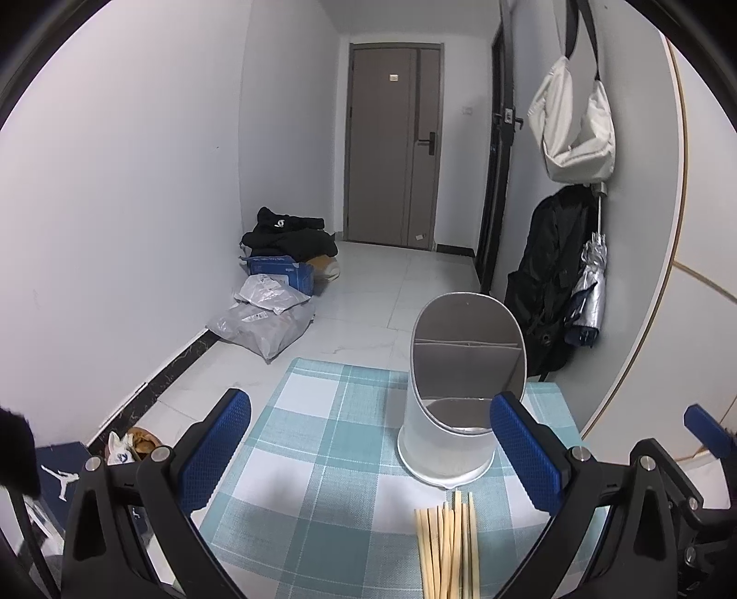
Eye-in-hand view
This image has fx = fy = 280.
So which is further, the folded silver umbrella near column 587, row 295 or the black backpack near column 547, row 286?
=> black backpack
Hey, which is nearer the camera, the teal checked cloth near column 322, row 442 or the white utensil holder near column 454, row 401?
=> white utensil holder
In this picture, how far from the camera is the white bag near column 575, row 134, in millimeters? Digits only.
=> 386
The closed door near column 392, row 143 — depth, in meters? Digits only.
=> 2.21
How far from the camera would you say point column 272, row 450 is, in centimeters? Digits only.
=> 29
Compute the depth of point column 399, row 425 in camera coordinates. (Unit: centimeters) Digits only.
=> 35
